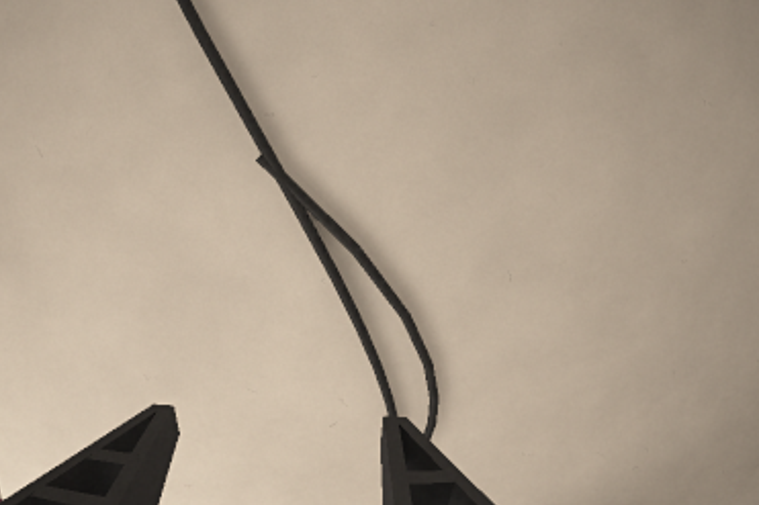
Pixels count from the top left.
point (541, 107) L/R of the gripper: right
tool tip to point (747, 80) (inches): 9.9
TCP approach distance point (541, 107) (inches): 4.9
